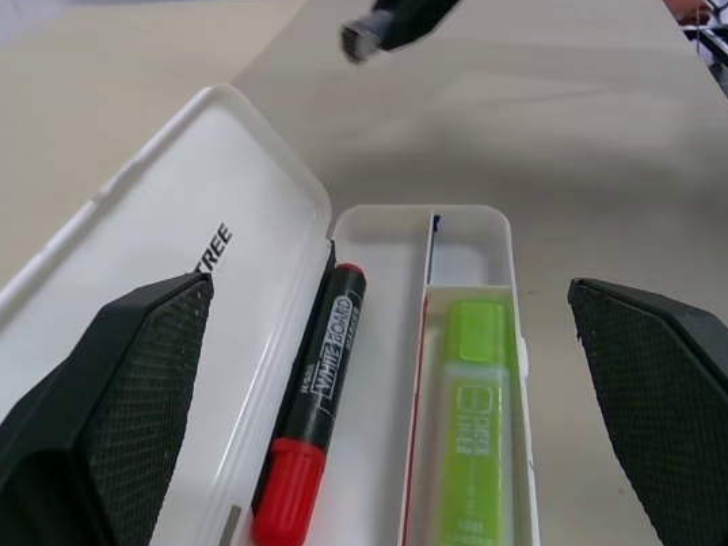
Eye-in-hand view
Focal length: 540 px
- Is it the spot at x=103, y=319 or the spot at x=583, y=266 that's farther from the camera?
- My answer is the spot at x=583, y=266.
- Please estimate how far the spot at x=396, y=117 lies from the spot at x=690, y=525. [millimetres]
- I get 357 mm.
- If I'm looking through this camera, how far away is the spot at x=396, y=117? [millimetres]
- Maybe 393 mm.
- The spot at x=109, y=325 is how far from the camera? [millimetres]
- Its depth is about 73 mm.
